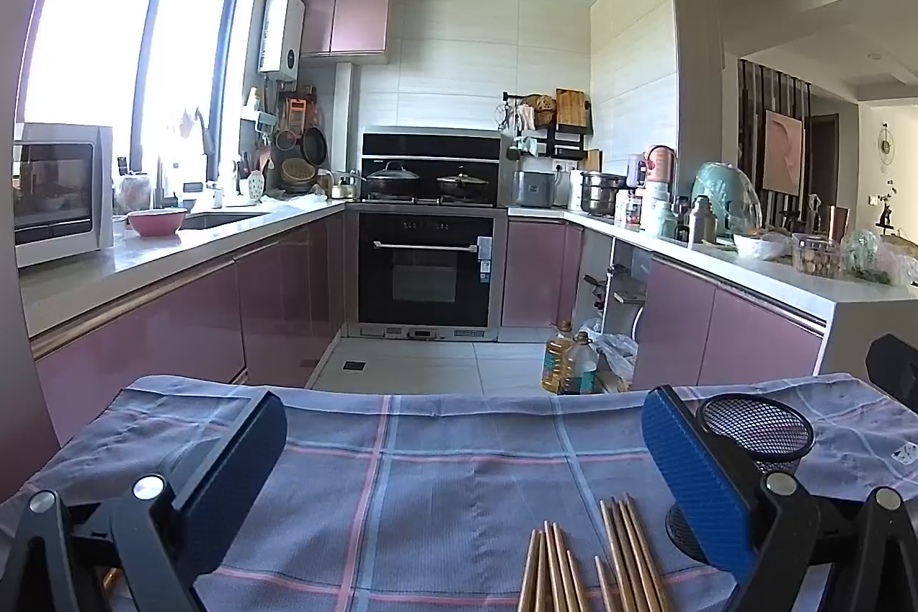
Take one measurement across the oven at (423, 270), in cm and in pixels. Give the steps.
True size: about 88.8 cm
Edges: (349, 268), (503, 274)
Size in the image = sqrt((503 - 349)^2 + (274 - 268)^2) = 154 px
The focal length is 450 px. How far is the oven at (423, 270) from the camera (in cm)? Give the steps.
Distance = focal length * true size / size in the image = 450 * 88.8 / 154 = 259.5 cm
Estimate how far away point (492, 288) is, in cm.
258.0
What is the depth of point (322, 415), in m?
0.399
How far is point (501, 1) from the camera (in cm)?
276.7
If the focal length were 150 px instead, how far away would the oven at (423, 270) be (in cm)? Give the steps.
Distance = focal length * true size / size in the image = 150 * 88.8 / 154 = 86.5 cm
